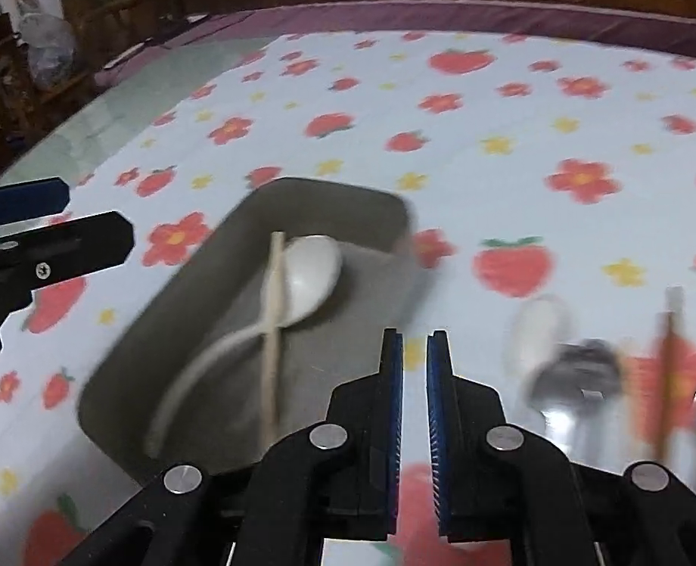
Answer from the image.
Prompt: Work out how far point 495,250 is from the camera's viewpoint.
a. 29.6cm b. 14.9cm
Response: a. 29.6cm

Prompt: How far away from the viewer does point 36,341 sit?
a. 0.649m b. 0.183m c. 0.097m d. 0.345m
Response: d. 0.345m

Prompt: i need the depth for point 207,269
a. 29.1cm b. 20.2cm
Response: a. 29.1cm

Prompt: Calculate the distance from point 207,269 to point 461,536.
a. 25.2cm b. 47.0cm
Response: a. 25.2cm

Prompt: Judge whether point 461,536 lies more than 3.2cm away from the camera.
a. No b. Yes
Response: b. Yes

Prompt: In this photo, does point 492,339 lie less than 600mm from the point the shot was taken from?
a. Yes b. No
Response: a. Yes

